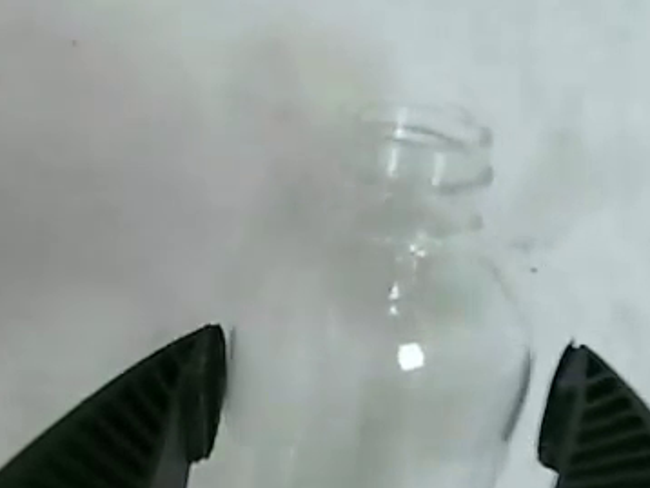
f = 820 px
Prompt: Give the 3D distance separating the point at (585, 160) and the point at (78, 19). Reply in plain English.
Response: A straight line from the point at (585, 160) to the point at (78, 19) would be 8.2 cm long.

Prompt: depth from camera for the point at (307, 24)
Reply in plain English.
Response: The depth of the point at (307, 24) is 12.5 cm.

Prompt: How much is the distance from the point at (574, 57) to the point at (364, 247)? Reply in plain English.
Response: distance from the point at (574, 57) to the point at (364, 247) is roughly 4.4 cm

Prompt: is the point at (48, 351) more distant from the lens than the point at (78, 19)
Write 1 for yes and 0 for no.
Response: 1

Prompt: Next, the distance between the point at (347, 220) and the point at (307, 24). Reply in plain English.
Response: The actual distance between the point at (347, 220) and the point at (307, 24) is close to 3.2 cm.

